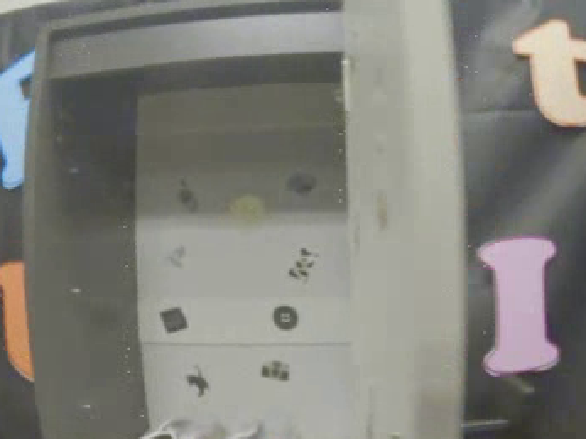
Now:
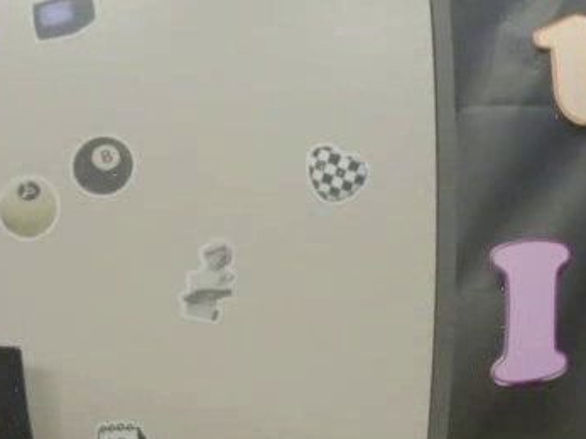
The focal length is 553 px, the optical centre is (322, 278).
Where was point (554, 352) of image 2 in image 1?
[545, 343]
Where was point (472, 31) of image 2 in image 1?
[457, 42]
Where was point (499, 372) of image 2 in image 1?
[490, 364]
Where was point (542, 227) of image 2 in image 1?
[529, 224]
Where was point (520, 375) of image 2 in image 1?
[512, 366]
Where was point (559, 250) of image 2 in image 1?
[546, 246]
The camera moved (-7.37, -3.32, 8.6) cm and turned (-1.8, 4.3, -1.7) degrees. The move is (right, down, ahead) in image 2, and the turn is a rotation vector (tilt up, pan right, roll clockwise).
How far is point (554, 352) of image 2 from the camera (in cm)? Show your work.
Match in image 1: (545, 343)
Lens distortion: too large to triangulate
Depth by eye: about 95.6 cm
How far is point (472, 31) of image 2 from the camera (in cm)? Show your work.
Match in image 1: (457, 42)
Lens distortion: too large to triangulate
Depth by eye: about 94.5 cm
